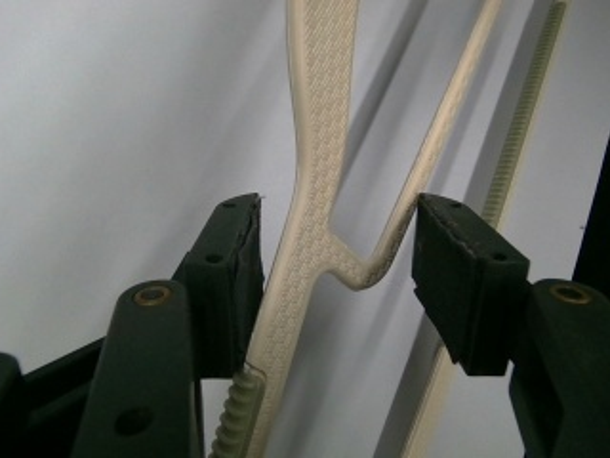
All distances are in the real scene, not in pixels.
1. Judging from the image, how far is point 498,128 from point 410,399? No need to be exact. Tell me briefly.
The estimated distance from point 410,399 to point 498,128 is 11 centimeters.
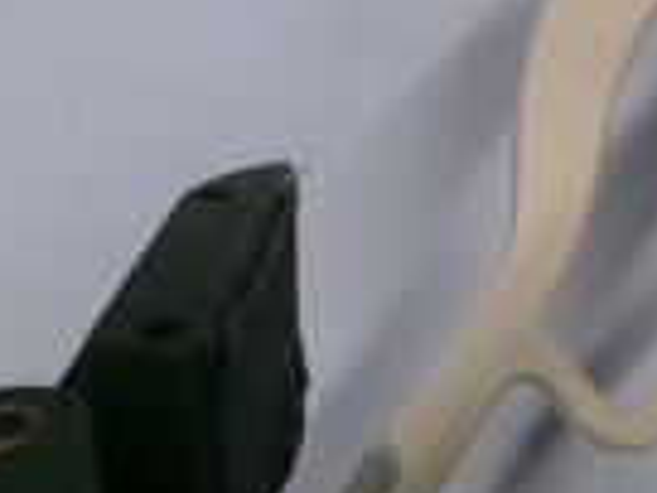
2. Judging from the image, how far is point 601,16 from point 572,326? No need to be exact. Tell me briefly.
The estimated distance from point 572,326 to point 601,16 is 6 centimeters.
